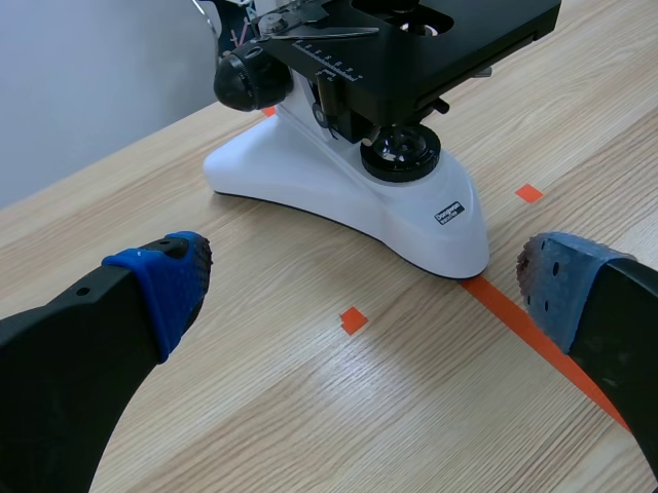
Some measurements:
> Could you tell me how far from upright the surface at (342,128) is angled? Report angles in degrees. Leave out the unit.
3
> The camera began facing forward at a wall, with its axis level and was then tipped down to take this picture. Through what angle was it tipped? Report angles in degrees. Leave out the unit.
52
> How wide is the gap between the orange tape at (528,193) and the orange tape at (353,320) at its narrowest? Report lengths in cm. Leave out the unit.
19.7
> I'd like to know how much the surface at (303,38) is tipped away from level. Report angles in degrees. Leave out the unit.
7
